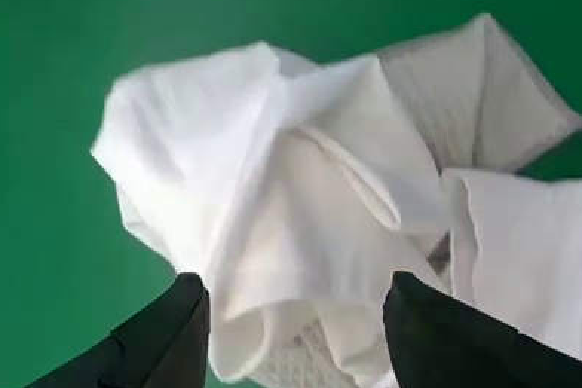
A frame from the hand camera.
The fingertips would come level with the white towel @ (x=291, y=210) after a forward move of 9.7 cm.
